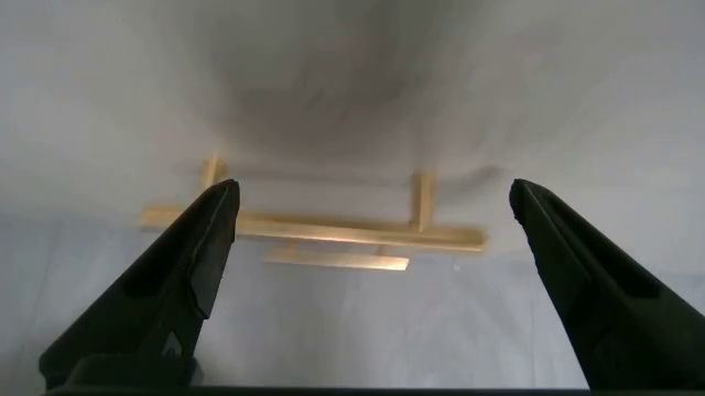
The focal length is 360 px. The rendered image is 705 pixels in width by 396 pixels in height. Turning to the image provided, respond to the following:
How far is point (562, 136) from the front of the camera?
0.506 ft

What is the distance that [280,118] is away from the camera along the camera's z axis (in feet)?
0.544

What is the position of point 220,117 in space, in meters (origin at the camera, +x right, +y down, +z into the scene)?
(-0.060, -0.037, 0.165)

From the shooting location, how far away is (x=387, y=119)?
0.520 ft

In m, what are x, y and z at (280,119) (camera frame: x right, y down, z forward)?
(-0.033, -0.036, 0.167)

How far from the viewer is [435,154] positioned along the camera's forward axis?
0.184 m

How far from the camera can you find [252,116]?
164 millimetres

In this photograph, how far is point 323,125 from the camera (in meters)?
0.168

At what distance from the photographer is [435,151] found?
0.592ft

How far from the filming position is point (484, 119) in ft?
0.502

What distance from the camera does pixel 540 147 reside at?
6.55 inches

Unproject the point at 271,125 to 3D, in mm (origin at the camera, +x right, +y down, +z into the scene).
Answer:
(-38, -34, 172)
